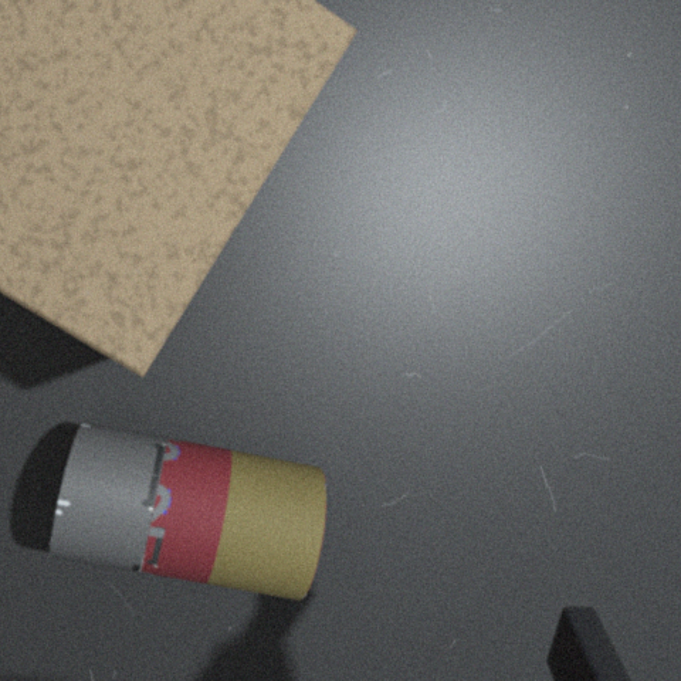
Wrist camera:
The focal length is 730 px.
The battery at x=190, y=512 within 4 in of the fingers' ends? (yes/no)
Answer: Yes
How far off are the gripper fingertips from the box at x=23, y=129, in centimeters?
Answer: 9.1 cm.
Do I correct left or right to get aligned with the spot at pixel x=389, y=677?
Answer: Going by the photo, right.
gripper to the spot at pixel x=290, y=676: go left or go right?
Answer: Should be right.
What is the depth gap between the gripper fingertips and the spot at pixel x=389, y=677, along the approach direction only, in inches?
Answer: About 2.1 in, forward only.
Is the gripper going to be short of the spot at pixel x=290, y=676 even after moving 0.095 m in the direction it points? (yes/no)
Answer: No
